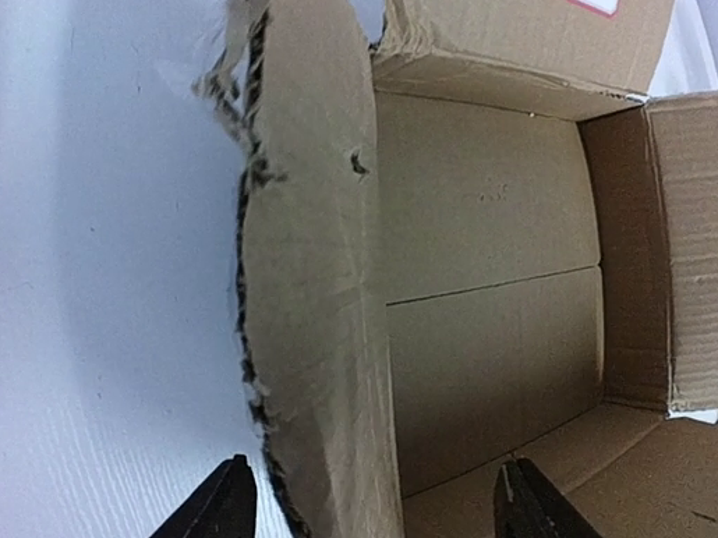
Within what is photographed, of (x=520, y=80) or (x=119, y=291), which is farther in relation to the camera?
(x=520, y=80)

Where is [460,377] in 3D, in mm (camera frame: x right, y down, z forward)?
(64, 69, 292)

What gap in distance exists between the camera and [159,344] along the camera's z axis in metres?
0.216

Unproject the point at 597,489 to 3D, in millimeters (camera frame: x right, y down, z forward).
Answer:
(140, 134, 239)

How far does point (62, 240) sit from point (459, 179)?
23.2 cm

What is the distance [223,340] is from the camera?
23.1cm

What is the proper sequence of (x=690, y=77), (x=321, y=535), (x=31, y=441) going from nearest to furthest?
(x=321, y=535) → (x=31, y=441) → (x=690, y=77)

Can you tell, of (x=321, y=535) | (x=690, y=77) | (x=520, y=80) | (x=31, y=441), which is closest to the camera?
(x=321, y=535)

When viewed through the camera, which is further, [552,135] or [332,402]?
[552,135]

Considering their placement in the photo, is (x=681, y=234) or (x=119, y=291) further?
(x=681, y=234)

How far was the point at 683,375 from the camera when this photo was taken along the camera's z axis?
307 millimetres

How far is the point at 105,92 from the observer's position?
0.202 m

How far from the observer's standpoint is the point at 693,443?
254 millimetres

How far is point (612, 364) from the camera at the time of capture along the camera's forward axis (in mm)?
359

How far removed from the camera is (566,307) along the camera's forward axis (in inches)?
13.49

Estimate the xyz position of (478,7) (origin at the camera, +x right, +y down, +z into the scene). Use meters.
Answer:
(0.058, -0.127, 0.203)

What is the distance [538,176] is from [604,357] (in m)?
0.169

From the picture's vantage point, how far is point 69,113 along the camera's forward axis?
0.194 m

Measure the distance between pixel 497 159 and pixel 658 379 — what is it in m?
0.219

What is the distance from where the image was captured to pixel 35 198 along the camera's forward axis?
0.613ft

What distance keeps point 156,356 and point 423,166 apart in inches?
7.30

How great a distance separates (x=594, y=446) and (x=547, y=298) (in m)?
0.115

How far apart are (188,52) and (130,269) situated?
0.117m
